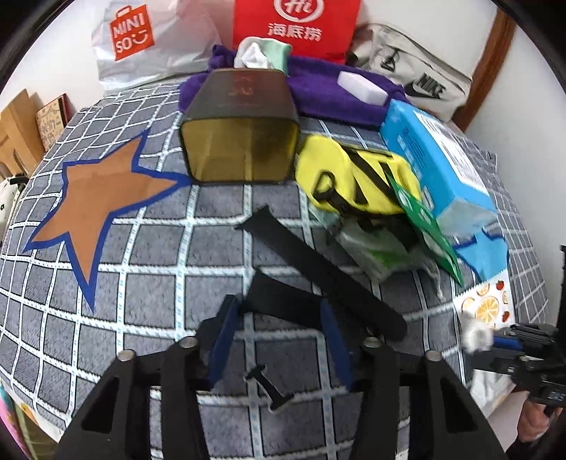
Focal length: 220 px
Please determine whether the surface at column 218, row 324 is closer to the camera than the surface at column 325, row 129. yes
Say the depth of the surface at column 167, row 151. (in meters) Depth: 0.173 m.
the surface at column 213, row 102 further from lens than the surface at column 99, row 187 no
